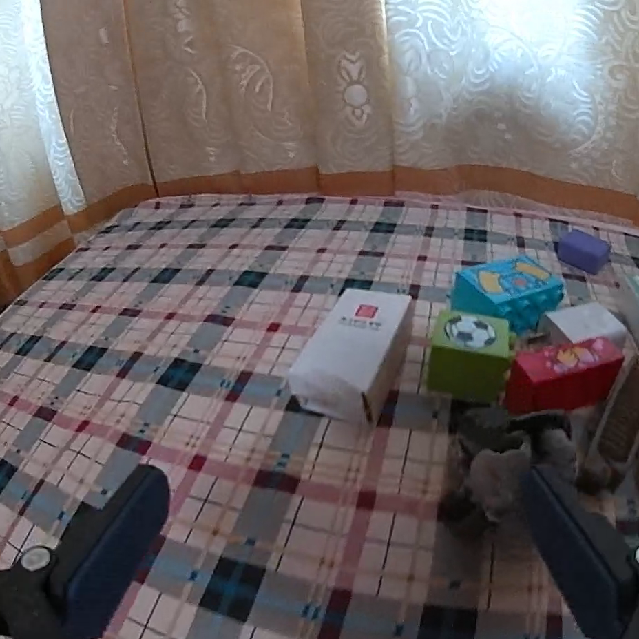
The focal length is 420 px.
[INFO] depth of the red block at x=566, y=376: 18 cm
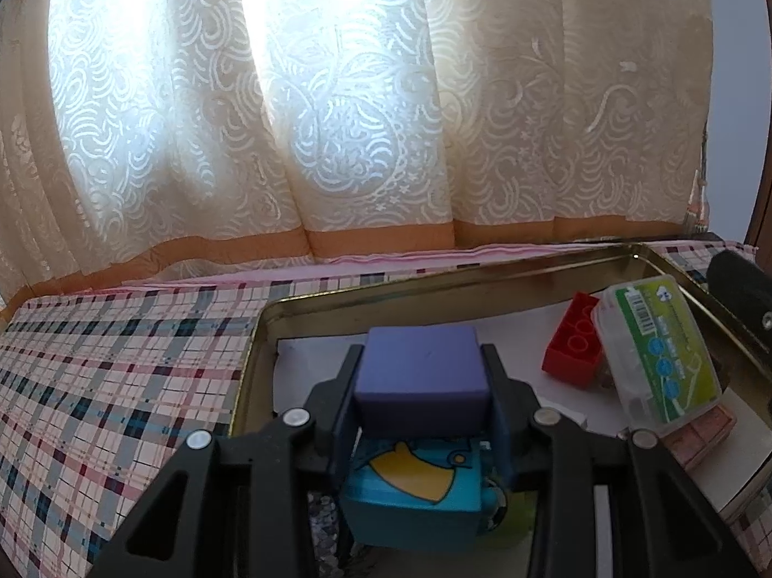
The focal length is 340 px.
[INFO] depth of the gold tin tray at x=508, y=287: 23 cm
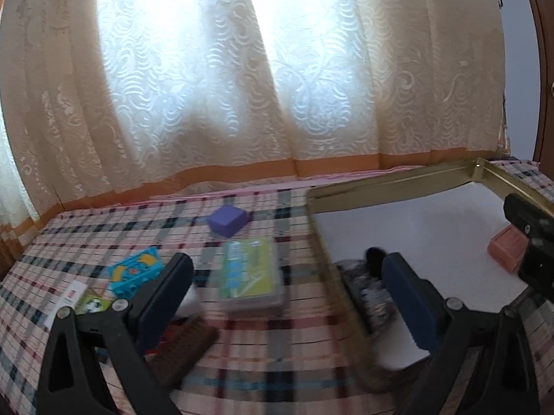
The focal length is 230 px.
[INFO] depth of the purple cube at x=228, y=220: 27 cm
